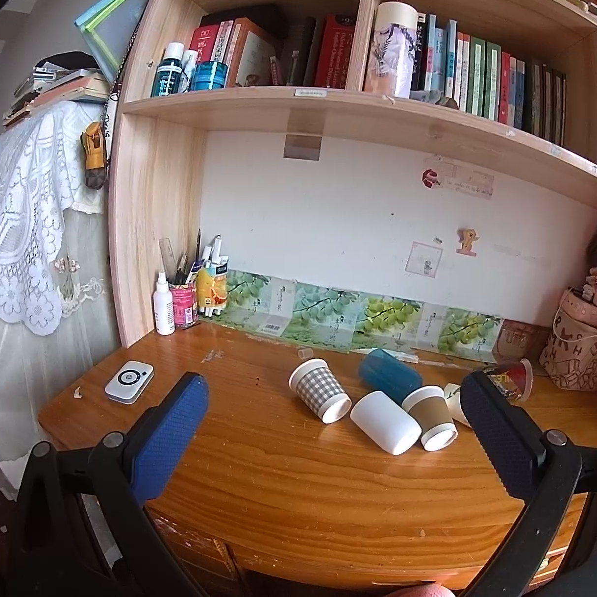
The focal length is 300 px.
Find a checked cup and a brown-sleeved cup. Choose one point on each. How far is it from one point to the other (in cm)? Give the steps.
Checked cup: pixel (319, 390), depth: about 41.8 cm
Brown-sleeved cup: pixel (430, 417), depth: about 38.3 cm
Difference across the image: about 16.0 cm
Depth difference = 41.8 - 38.3 = 3.5 cm
Distance = sqrt(difference across the image^2 + depth difference^2) = sqrt(16.0^2 + 3.5^2) = 16.4 cm
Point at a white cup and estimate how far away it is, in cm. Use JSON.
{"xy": [385, 422], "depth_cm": 37.5}
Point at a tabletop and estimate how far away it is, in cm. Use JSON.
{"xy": [311, 489], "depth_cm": 30.4}
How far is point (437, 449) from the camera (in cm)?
38.2
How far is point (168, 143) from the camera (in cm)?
49.5
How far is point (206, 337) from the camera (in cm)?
59.6
